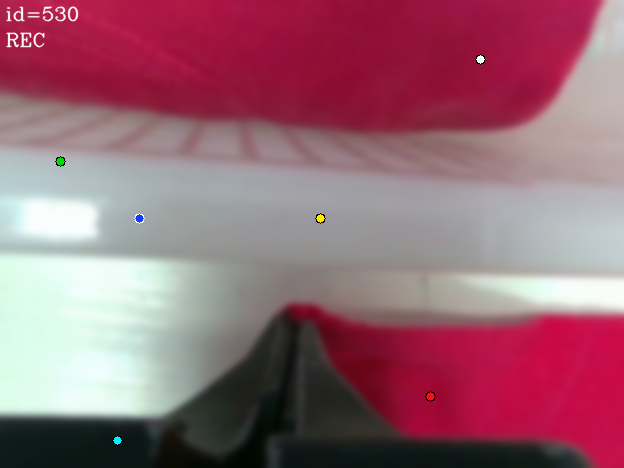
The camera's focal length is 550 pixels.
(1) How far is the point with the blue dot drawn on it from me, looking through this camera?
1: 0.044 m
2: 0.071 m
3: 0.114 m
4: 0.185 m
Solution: 2
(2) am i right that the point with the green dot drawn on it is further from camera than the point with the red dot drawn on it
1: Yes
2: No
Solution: 2
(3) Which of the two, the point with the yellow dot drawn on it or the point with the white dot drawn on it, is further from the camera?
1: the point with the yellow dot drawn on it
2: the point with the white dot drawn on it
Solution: 2
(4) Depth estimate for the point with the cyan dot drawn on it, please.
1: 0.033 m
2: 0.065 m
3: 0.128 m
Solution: 1
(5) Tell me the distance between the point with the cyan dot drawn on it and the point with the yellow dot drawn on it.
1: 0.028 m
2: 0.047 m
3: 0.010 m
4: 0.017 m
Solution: 2
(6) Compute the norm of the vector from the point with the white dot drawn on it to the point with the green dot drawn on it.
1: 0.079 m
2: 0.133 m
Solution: 1
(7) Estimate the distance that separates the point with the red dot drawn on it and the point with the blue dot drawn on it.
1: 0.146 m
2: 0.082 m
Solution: 1
